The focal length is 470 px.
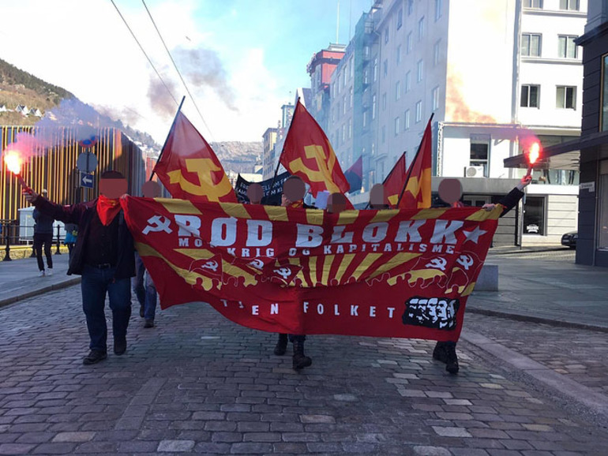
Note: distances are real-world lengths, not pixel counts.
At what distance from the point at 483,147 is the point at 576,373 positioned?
2629cm

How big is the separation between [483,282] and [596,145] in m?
6.36

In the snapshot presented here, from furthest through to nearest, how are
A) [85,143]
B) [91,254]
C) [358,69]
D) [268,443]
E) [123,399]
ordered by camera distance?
[358,69] > [85,143] > [91,254] > [123,399] > [268,443]

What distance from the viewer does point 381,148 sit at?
4075cm

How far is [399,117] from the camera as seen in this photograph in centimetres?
3622

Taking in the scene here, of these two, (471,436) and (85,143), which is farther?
(85,143)

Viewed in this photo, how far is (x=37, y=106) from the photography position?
1057 centimetres

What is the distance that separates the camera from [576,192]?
28.9 meters

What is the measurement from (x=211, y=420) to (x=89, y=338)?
2.88m

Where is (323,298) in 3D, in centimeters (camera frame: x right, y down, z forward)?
(19, 69, 462)

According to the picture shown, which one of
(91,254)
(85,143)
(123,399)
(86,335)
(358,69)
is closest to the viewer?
(123,399)

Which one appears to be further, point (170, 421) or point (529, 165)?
point (529, 165)

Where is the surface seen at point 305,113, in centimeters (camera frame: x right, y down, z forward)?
(3, -182, 746)

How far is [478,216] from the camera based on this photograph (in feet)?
15.4

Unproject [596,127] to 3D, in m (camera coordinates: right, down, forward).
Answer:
(9.30, -3.20, 14.97)

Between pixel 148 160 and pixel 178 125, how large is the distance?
22.7 metres

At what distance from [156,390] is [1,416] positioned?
1065 millimetres

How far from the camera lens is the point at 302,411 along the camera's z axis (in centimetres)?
351

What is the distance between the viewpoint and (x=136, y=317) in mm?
6738

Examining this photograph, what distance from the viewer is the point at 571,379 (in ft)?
14.7

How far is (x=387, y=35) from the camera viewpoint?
1604 inches

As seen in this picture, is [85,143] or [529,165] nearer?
[529,165]

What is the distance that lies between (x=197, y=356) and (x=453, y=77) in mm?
26599
